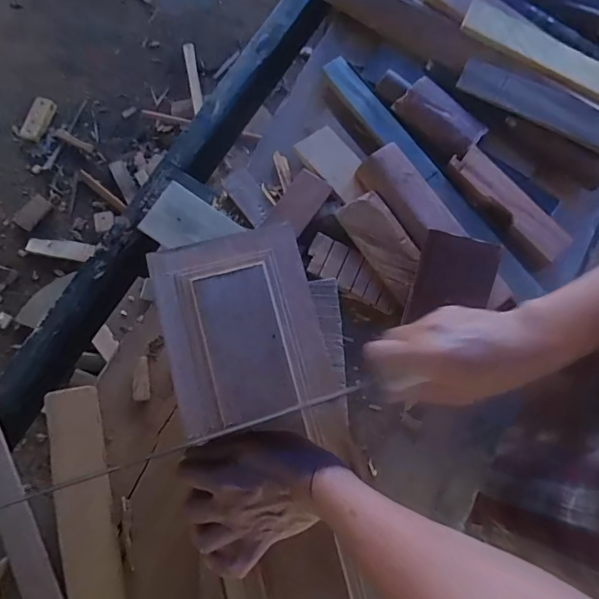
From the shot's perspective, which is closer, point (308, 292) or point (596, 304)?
point (596, 304)

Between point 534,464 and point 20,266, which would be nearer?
point 534,464

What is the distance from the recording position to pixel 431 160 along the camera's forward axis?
21.19 inches

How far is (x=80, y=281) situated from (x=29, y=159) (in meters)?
0.978

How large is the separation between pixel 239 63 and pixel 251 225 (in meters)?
0.231

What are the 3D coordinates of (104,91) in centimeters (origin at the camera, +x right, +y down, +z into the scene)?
(-57.2, -60.8, 133.2)

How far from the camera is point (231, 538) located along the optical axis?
36.7 cm

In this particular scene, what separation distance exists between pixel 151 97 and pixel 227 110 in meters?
0.888

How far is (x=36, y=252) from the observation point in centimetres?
120.8

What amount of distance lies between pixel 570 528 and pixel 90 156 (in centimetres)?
135.9

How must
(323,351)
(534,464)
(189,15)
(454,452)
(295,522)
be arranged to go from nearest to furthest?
1. (295,522)
2. (323,351)
3. (454,452)
4. (534,464)
5. (189,15)

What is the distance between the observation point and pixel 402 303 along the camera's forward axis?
50.3 cm

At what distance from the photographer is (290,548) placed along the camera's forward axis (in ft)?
1.255

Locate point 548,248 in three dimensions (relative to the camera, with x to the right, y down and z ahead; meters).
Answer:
(0.277, -0.056, 0.506)

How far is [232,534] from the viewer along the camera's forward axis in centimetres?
36.6

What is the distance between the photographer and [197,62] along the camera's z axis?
53.01 inches

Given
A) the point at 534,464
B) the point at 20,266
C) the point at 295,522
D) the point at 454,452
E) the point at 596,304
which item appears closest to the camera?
the point at 596,304

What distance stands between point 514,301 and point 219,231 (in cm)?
33.8

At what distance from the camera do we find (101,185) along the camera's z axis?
1.257 meters

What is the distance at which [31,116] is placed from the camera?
4.219 feet

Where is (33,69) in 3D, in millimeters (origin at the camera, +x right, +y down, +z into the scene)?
(-776, -670, 1329)

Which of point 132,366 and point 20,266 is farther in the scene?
point 20,266

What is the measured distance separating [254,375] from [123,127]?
1.175 metres
